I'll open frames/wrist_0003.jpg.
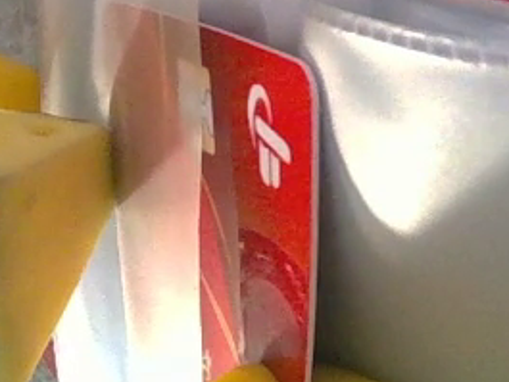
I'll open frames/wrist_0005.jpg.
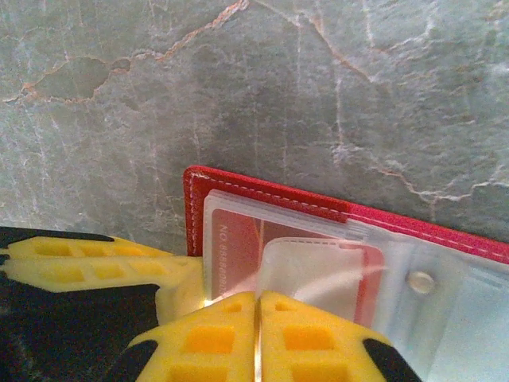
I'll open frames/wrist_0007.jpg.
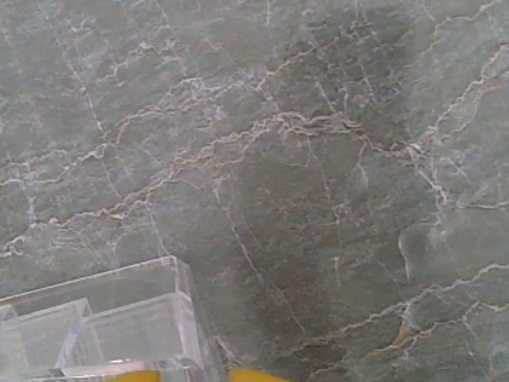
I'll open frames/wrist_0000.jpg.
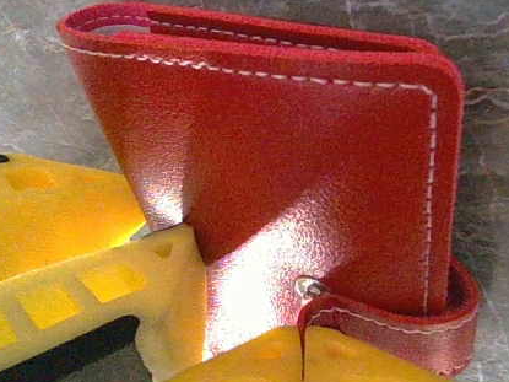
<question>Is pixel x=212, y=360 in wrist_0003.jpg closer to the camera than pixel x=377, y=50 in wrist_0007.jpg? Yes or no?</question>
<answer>Yes</answer>
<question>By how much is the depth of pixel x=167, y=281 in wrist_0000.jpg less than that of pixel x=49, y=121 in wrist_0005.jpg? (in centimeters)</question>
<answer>5.0 centimetres</answer>
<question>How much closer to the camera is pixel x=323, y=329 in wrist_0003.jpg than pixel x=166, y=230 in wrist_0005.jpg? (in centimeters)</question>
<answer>4.3 centimetres</answer>
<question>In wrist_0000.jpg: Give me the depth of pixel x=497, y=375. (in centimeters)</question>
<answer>10.7 centimetres</answer>
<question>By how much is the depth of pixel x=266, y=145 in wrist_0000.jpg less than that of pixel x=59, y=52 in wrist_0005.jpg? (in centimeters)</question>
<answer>5.1 centimetres</answer>
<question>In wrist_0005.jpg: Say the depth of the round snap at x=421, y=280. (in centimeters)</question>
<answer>8.3 centimetres</answer>
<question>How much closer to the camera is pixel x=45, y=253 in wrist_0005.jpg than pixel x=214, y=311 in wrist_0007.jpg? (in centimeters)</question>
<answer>7.2 centimetres</answer>
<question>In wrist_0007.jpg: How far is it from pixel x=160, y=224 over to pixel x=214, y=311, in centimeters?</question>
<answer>3.1 centimetres</answer>
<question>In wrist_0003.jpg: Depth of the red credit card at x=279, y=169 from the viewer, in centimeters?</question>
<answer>8.0 centimetres</answer>
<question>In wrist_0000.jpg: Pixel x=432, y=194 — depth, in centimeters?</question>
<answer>7.1 centimetres</answer>
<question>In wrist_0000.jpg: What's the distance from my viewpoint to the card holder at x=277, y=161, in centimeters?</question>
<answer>8.2 centimetres</answer>
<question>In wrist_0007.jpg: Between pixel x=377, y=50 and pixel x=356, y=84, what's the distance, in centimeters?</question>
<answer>1.0 centimetres</answer>
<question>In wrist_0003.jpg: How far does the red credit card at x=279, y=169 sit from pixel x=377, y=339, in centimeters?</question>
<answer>2.1 centimetres</answer>
